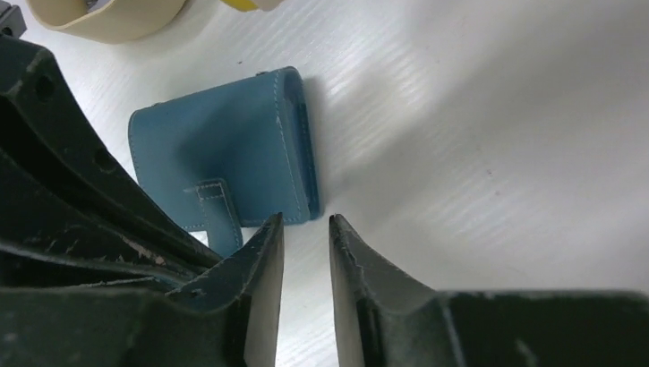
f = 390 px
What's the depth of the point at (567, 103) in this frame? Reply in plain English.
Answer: Looks like 0.148 meters.
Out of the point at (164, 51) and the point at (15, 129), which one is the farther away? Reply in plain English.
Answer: The point at (164, 51) lies farther out.
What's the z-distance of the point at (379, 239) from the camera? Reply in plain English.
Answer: Roughly 0.182 meters from the viewpoint.
